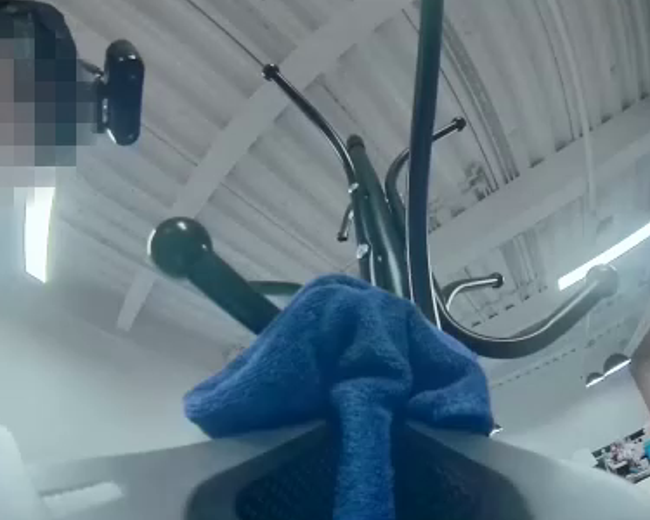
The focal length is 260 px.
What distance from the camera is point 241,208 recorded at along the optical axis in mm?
1980

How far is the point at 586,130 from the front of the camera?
3.615 ft

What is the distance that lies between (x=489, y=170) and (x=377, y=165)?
87.7 cm

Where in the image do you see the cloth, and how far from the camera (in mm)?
(342, 370), 96 mm

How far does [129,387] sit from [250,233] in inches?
82.82

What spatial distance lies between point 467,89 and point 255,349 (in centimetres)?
190.4

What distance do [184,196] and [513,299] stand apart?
356.8 cm

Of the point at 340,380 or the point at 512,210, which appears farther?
the point at 512,210

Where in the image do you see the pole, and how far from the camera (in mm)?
[422, 146], 139 mm

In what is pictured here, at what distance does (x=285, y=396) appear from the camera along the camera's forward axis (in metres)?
0.090

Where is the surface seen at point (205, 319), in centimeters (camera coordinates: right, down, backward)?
(-140.8, 67.0, -293.0)

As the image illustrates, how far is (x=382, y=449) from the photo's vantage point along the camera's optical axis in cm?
8.4

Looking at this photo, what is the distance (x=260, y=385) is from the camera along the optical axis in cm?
9.0

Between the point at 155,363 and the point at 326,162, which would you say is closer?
the point at 326,162

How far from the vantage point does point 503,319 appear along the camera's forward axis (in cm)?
294.9

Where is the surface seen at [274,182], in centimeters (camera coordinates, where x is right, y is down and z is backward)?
(-35.9, -54.5, -184.6)

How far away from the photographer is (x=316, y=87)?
1421 mm

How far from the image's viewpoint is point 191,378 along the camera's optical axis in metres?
2.832

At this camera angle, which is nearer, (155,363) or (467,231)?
(467,231)
